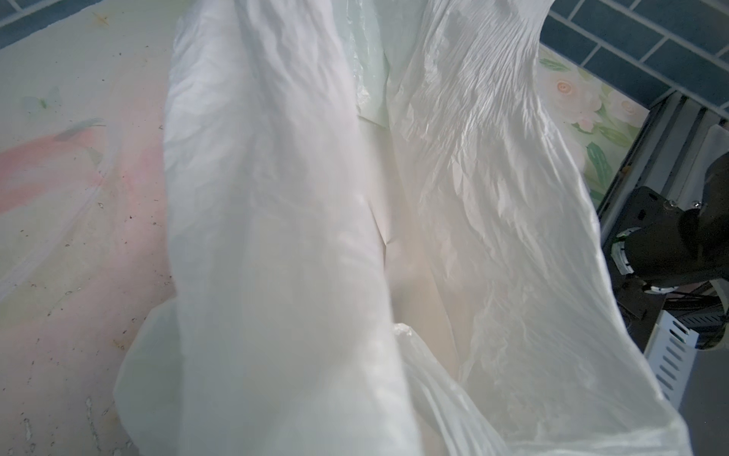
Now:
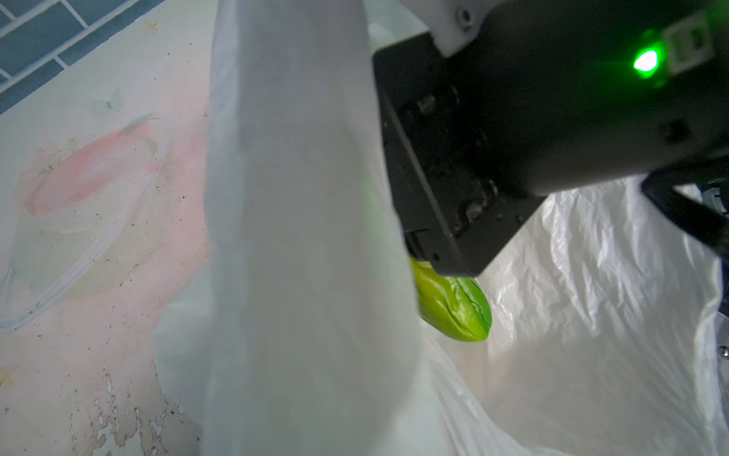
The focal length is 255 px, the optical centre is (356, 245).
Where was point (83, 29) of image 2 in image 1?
[15, 11]
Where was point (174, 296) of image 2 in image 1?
[113, 328]
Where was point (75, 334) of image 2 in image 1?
out of view
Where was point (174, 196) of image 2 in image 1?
[119, 215]
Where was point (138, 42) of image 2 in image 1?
[84, 35]
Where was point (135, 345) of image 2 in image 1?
[63, 385]
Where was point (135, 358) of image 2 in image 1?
[63, 399]
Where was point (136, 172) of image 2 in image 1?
[75, 185]
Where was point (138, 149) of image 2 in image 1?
[78, 159]
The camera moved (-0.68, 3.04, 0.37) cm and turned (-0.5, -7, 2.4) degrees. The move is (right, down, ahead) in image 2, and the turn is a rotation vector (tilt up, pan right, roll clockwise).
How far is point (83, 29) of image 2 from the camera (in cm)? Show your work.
In image 1: (15, 11)
Lens distortion: small, but non-square pixels can throw off triangulation
Depth ≈ 39.1 cm
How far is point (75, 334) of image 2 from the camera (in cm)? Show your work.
In image 1: out of view, so can't triangulate
Depth ≈ 25.6 cm
